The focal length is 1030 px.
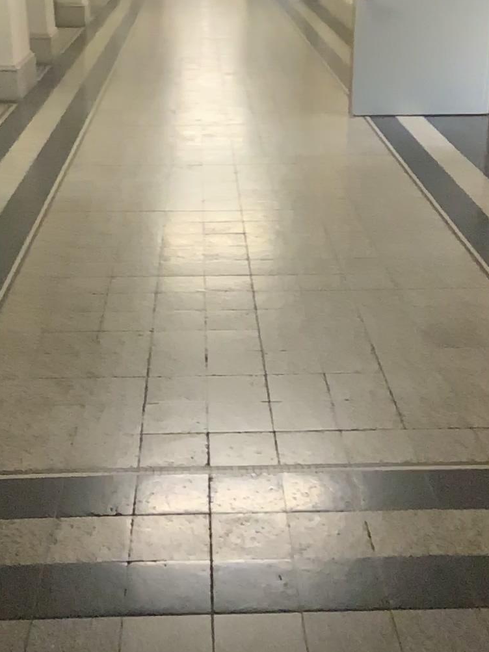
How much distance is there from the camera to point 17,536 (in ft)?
8.57

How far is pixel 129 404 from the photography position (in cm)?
328

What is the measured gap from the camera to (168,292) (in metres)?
4.19

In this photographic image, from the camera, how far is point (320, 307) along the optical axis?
404 cm

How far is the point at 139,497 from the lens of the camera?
278 centimetres

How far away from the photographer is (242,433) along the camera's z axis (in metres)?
3.11

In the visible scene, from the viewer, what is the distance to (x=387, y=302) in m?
4.09

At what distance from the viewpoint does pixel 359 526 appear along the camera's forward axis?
2.66 metres
